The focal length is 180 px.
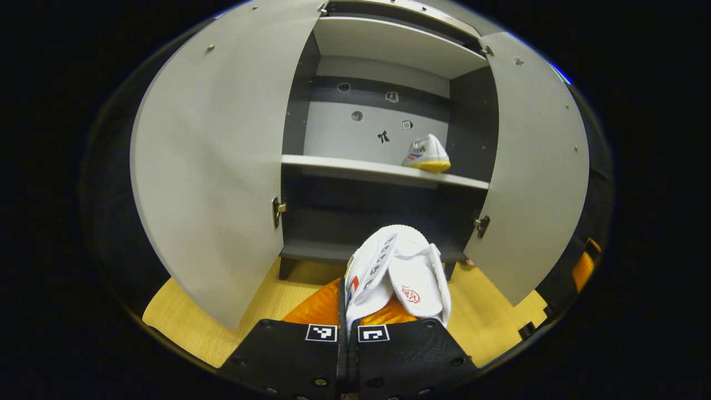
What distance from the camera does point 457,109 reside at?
44.8cm

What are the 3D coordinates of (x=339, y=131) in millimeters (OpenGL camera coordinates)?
(-46, 258, -534)

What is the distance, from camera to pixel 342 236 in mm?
423

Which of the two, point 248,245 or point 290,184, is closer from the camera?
point 248,245

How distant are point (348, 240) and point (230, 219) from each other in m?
0.284

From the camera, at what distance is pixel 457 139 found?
0.466 metres

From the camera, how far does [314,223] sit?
0.469 metres

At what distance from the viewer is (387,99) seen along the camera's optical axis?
0.489 meters

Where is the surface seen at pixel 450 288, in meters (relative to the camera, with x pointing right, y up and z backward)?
(0.269, -0.274, -0.387)

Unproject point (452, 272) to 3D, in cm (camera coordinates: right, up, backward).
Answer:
(27.3, -22.1, -40.2)

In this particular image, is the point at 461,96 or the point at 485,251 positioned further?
the point at 461,96

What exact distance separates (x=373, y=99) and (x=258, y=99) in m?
0.435

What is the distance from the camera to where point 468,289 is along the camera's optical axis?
1.221ft

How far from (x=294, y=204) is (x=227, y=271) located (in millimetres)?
371

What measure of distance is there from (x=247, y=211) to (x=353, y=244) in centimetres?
25.3

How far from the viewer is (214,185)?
133 mm

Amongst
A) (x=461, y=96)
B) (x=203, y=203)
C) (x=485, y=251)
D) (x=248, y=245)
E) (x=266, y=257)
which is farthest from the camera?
(x=461, y=96)

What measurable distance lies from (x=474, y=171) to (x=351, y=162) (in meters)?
0.338

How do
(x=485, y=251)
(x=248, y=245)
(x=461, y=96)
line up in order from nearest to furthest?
(x=248, y=245) < (x=485, y=251) < (x=461, y=96)

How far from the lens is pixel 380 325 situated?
0.065 meters

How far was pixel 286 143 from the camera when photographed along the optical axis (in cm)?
35.4

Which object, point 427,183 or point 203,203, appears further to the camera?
point 427,183

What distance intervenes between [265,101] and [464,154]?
51.3 centimetres
